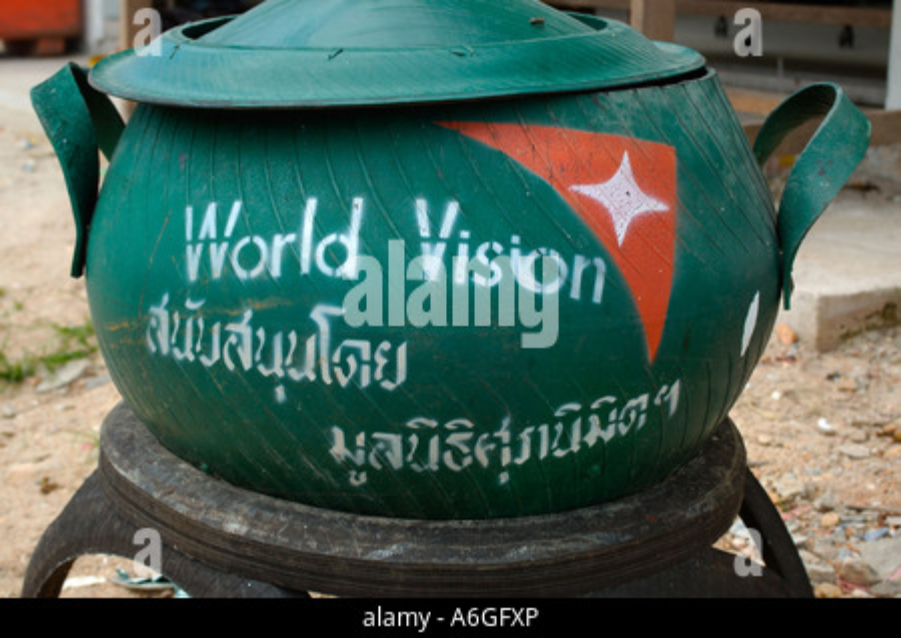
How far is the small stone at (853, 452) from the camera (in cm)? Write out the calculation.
Edge pixels: (839, 450), (870, 450)
True span ≈ 7.6 cm
Span in the image = 870 - 839 = 31 px
Focal length ≈ 1110 px
Distance = focal length · true span / span in the image = 1110 · 7.6 / 31 = 272.1 cm
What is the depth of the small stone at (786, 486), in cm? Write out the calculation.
Edge pixels: (772, 484), (804, 484)
True span ≈ 7.4 cm
Span in the image = 804 - 772 = 32 px
Distance = focal length · true span / span in the image = 1110 · 7.4 / 32 = 256.7 cm
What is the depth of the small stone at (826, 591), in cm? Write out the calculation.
Edge pixels: (814, 591), (842, 592)
True span ≈ 5.6 cm
Span in the image = √((842 - 814)² + (592 - 591)²) = 28 px
Distance = focal length · true span / span in the image = 1110 · 5.6 / 28 = 222.0 cm
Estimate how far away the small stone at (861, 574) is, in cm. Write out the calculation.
Edge pixels: (838, 566), (880, 579)
True span ≈ 8.9 cm
Span in the image = √((880 - 838)² + (579 - 566)²) = 44 px
Distance = focal length · true span / span in the image = 1110 · 8.9 / 44 = 224.5 cm
